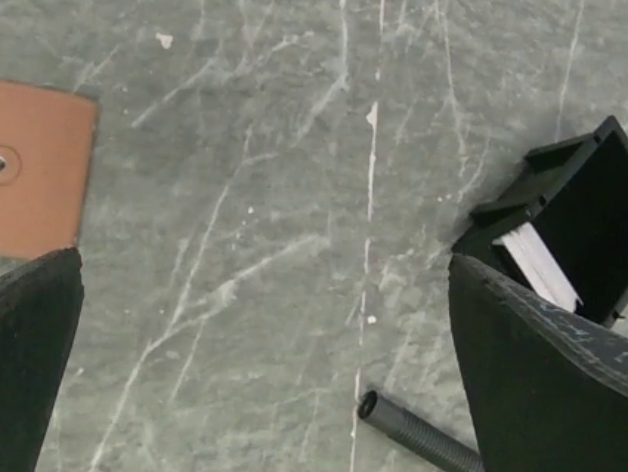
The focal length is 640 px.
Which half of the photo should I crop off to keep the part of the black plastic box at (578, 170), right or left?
Left

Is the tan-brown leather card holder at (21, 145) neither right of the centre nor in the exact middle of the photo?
Yes

